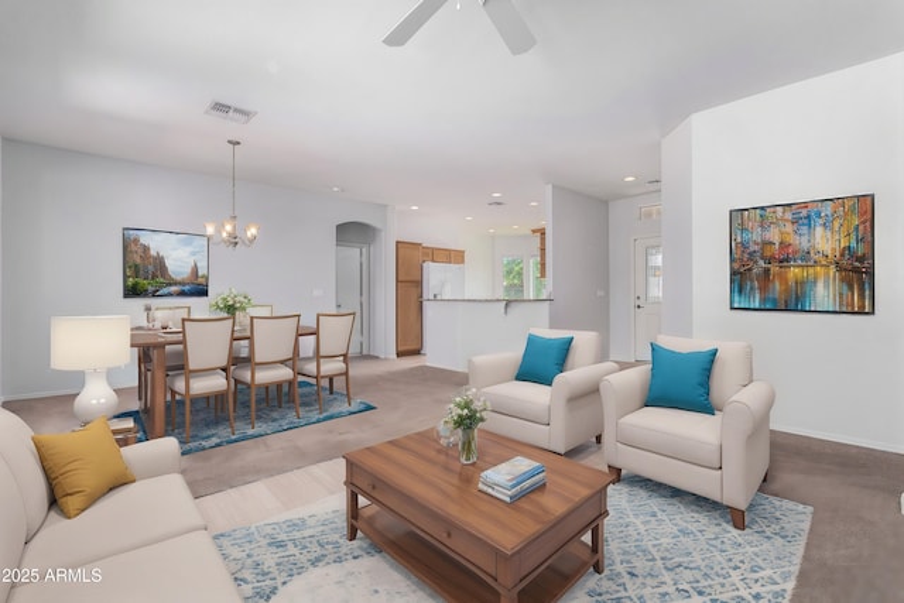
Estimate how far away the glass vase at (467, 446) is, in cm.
202.9
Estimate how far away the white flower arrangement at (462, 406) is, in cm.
197.9
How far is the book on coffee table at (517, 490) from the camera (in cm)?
173.9
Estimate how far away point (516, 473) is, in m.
1.789
